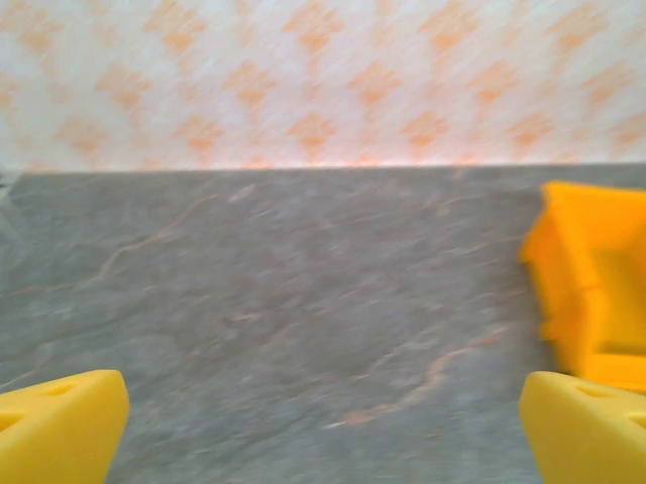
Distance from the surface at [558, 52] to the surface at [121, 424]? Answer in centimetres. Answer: 54.4 cm
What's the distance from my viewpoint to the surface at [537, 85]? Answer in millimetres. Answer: 474 mm
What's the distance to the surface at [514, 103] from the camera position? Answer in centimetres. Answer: 48.8 cm
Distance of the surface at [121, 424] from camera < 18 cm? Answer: yes
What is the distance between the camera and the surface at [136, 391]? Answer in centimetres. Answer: 31.4 cm
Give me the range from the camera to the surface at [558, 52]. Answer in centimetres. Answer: 44.8 cm
